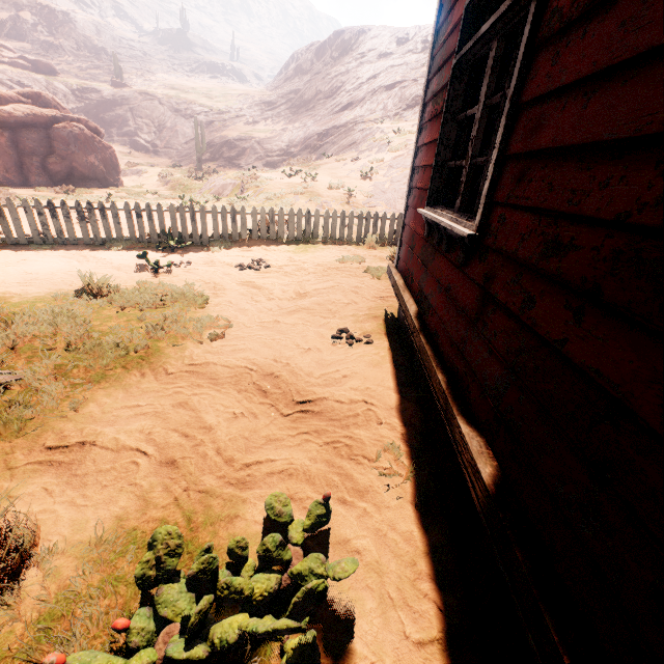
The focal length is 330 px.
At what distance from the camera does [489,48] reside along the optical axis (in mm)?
2162

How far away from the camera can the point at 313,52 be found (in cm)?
5669

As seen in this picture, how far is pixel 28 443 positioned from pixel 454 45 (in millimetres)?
4663

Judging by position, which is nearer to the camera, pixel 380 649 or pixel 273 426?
pixel 380 649

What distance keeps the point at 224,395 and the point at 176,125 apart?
54505 mm

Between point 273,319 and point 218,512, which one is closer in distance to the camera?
point 218,512

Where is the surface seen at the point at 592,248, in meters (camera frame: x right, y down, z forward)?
(0.82, -0.26, 1.04)

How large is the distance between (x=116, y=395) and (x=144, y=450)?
2.87ft

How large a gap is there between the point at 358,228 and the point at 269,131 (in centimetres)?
4028

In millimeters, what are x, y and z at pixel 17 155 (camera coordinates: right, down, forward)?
(-17546, -9857, 18500)

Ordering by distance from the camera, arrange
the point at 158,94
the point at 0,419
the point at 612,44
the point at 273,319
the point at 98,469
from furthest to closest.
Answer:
the point at 158,94, the point at 273,319, the point at 0,419, the point at 98,469, the point at 612,44

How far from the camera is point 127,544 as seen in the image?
1941mm

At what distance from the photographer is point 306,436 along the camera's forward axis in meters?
2.86

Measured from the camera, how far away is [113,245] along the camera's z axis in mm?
8023

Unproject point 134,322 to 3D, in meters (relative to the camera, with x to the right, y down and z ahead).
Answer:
(-2.71, -0.14, 4.55)

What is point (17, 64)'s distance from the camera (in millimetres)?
42344

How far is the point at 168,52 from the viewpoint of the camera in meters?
68.6

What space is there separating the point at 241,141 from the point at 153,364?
144ft

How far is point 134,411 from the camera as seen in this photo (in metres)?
2.97

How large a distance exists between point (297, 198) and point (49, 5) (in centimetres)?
8507

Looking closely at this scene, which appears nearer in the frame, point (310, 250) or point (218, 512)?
point (218, 512)

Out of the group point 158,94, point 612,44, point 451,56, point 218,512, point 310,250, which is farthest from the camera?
point 158,94

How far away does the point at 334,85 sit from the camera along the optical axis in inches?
1770
